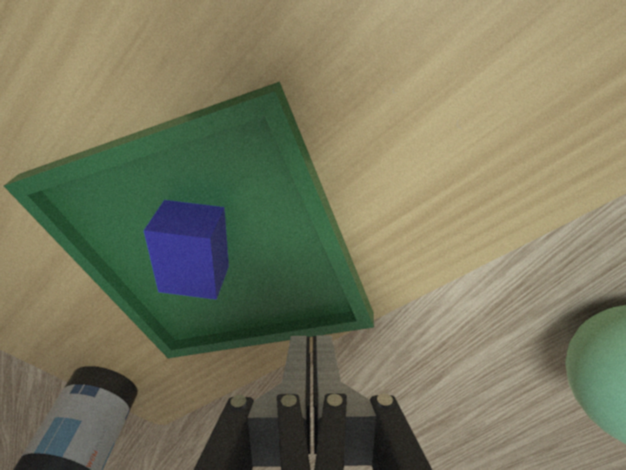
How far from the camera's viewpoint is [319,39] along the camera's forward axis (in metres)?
0.14

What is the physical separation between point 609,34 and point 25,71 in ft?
0.70

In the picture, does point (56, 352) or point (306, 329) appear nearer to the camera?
point (306, 329)

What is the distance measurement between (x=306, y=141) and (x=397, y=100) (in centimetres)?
3.9

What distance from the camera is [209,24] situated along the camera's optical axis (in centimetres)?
14.2

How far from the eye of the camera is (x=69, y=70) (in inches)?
6.21

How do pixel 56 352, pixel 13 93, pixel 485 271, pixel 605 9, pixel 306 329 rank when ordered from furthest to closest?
pixel 56 352 → pixel 306 329 → pixel 485 271 → pixel 13 93 → pixel 605 9

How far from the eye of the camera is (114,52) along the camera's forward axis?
152 millimetres

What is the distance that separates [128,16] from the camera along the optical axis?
0.469 feet

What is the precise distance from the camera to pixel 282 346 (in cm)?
25.9

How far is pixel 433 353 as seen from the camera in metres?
0.25

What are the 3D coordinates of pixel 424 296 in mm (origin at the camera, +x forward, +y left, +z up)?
(218, -60, -33)

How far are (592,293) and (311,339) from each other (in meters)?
0.15

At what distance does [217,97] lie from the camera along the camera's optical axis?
6.25 inches

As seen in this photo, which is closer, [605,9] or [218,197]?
[605,9]

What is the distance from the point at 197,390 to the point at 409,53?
0.27 m

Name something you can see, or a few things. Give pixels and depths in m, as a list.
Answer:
- block (188, 248): 0.175 m
- tray (259, 219): 0.191 m
- bottle (82, 422): 0.266 m

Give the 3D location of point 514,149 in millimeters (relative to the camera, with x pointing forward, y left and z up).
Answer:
(160, -80, 34)
